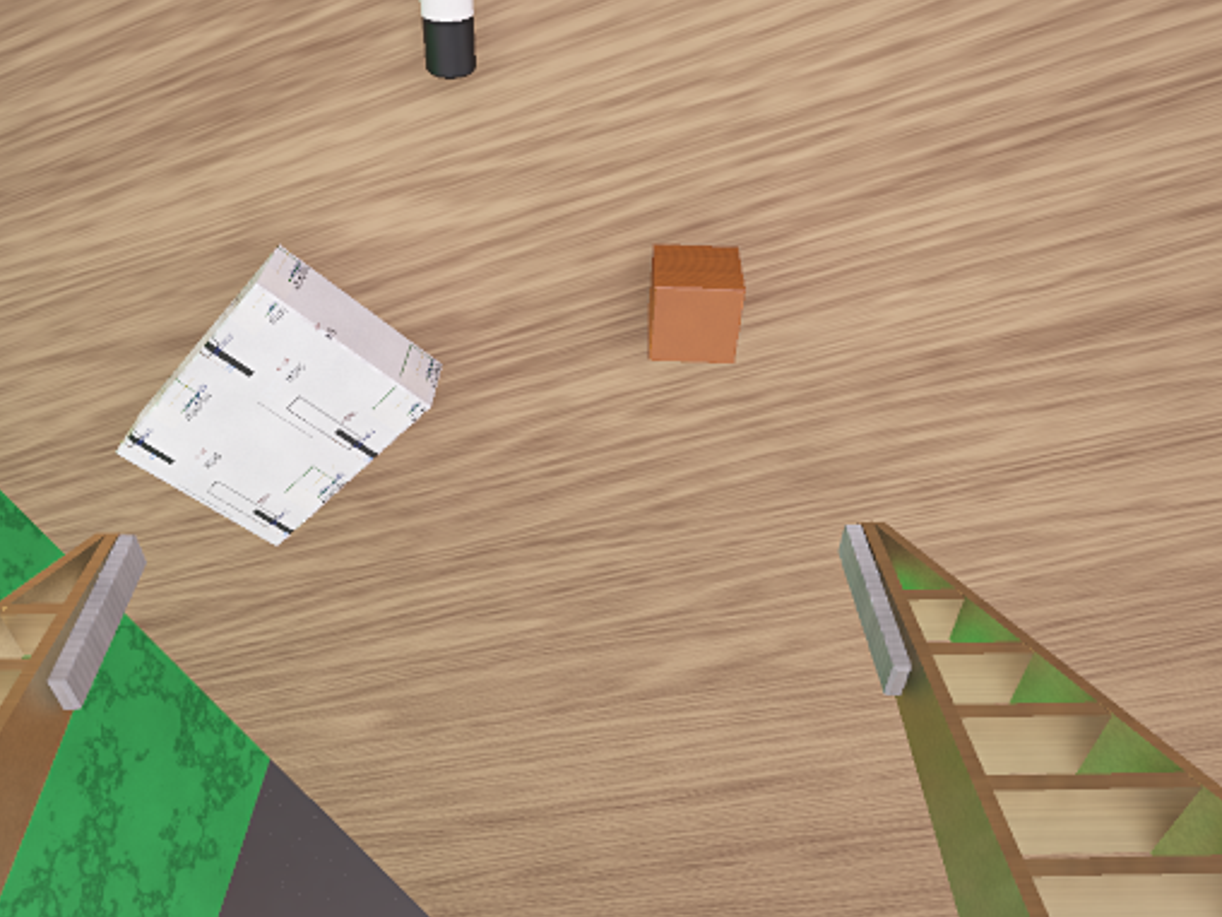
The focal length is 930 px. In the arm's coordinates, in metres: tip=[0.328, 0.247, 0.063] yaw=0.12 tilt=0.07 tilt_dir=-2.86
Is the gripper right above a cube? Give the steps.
Cube: pixel (696, 304)
Going straight down, the gripper lands at: (561, 116)
Gap right in the image ≈ 0.039 m
Gap up in the image ≈ -0.043 m
Image right, in the arm's axes = (cos(yaw), sin(yaw)) = (cos(0.12), sin(0.12)) = (0.993, 0.120)
Image up, in the arm's axes = (-sin(yaw), cos(yaw)) = (-0.120, 0.993)
Move = gap right × image right + gap up × image up = 0.039 × (0.993, 0.120) + (-0.043) × (-0.120, 0.993) = (0.044, -0.038) m
Goal = tip + move = (0.328, 0.247) + (0.044, -0.038) = (0.372, 0.209) m
Length of the move = √(0.044² + (-0.038)²) = 0.058 m
Lined up (within 0.02 m)? 0.058 ≥ 0.02, so no
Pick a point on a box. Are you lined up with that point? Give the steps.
Box: pixel (282, 400)
Going straight down, the gripper lands at: (561, 116)
Gap right in the image ≈ -0.086 m
Gap up in the image ≈ -0.082 m
Image right, in the arm's axes = (cos(yaw), sin(yaw)) = (cos(0.12), sin(0.12)) = (0.993, 0.120)
Image up, in the arm's axes = (-sin(yaw), cos(yaw)) = (-0.120, 0.993)
Move = gap right × image right + gap up × image up = -0.086 × (0.993, 0.120) + (-0.082) × (-0.120, 0.993) = (-0.076, -0.092) m
Goal = tip + move = (0.328, 0.247) + (-0.076, -0.092) = (0.252, 0.155) m
Length of the move = √((-0.076)² + (-0.092)²) = 0.119 m
Lined up (within 0.02 m)? 0.119 ≥ 0.02, so no
